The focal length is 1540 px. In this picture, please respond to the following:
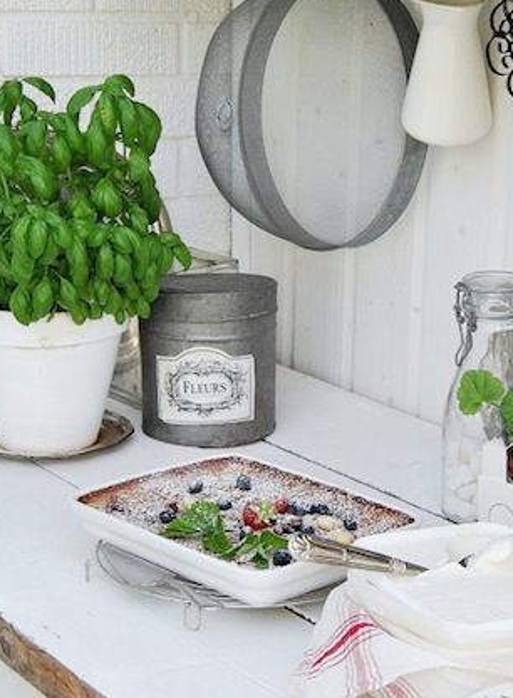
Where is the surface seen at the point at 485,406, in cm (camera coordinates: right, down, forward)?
(22, 5, 145)

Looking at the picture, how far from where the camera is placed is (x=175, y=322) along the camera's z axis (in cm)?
166

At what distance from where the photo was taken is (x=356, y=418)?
1828 mm

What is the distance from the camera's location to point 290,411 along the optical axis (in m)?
1.84

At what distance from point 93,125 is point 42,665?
0.57m

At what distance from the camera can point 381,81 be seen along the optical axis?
1.77 m

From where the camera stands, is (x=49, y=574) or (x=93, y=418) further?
(x=93, y=418)

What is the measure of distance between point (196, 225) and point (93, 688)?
0.98m

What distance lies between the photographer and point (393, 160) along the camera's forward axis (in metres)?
1.77

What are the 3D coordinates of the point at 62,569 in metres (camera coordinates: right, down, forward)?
(-0.17, 0.19, 1.40)

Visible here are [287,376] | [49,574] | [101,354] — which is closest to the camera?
[49,574]

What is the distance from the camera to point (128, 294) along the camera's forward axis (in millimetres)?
1588

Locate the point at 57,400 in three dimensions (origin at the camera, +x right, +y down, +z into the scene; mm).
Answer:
(-206, 53, 1631)

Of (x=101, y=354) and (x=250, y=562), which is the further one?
(x=101, y=354)

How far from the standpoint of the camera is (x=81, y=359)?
1.62 m

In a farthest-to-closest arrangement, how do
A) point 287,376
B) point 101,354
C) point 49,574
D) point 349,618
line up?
point 287,376 > point 101,354 > point 49,574 > point 349,618

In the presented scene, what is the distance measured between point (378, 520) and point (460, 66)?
0.51m

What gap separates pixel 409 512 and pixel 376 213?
1.49 feet

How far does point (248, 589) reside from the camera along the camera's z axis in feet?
4.14

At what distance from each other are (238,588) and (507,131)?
2.12 feet

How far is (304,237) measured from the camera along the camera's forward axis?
6.03ft

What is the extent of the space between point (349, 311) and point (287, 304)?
13 centimetres
